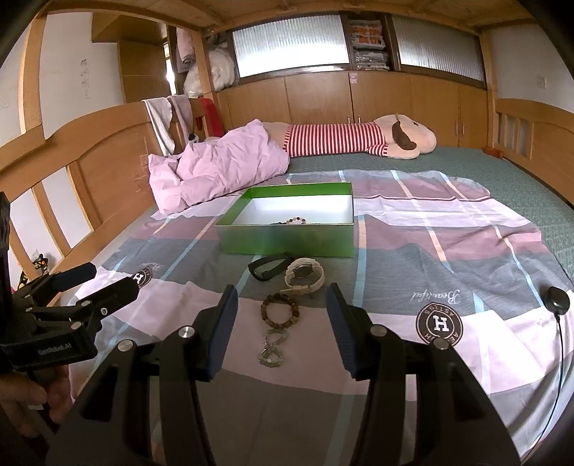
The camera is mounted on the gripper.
Of the two, the spot at pixel (301, 288) and the black strap at (267, 269), which is closest to the camera? The spot at pixel (301, 288).
the green box at (287, 236) vs the spot at pixel (260, 352), which is further away The green box at (287, 236).
Depth to the spot at pixel (222, 214), please. [cm] A rough figure will do. About 65 cm.
The spot at pixel (209, 145): more than 35 cm from the lens or not? Yes or no? Yes.
which of the spot at pixel (168, 326) and the spot at pixel (193, 150) does the camera see from farther away The spot at pixel (193, 150).
Estimate the distance between the camera and the spot at pixel (291, 153). [cm] A rough figure will do. About 107 cm.
